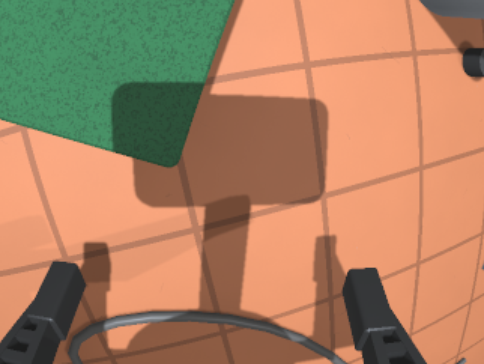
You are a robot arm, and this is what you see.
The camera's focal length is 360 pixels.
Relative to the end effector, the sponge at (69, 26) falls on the left.
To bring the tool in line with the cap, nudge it right.
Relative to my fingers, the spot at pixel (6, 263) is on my left.
